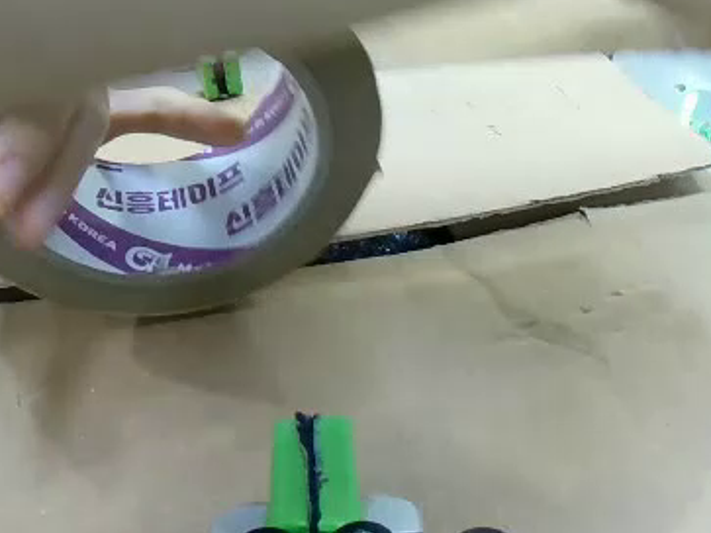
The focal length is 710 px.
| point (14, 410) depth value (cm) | 17 |
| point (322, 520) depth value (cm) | 12 |
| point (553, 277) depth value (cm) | 22 |
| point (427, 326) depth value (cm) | 20 |
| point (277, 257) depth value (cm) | 18 |
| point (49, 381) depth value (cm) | 18 |
